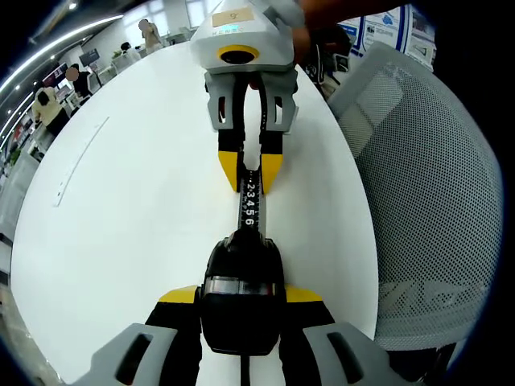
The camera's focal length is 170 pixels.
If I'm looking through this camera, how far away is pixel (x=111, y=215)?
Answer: Around 0.193m
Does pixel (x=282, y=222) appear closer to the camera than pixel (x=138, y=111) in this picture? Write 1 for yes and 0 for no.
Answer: 1
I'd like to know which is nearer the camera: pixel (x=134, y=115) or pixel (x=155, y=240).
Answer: Pixel (x=155, y=240)
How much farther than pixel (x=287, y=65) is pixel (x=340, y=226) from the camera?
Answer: Around 0.064m
